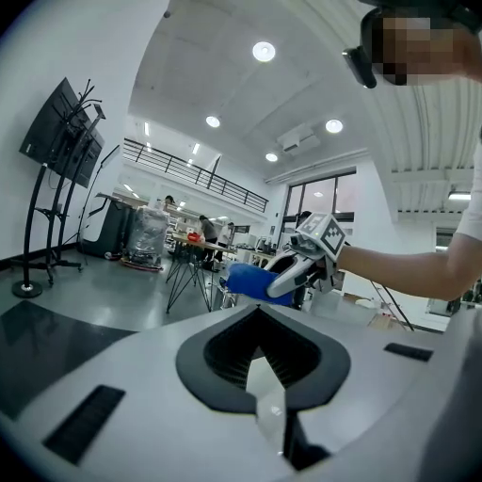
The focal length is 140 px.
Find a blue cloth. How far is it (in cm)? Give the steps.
Pixel: (249, 280)
Edges: (257, 298), (264, 269)
Span in pixels = sqrt((264 - 257)^2 + (298 - 269)^2) = 30 px
Actual span: about 5.3 cm
Depth = focal length * actual span / span in pixels = 140 * 5.3 / 30 = 24.7 cm
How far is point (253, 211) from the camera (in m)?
7.06
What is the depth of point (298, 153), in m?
6.15
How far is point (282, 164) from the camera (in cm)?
704.7
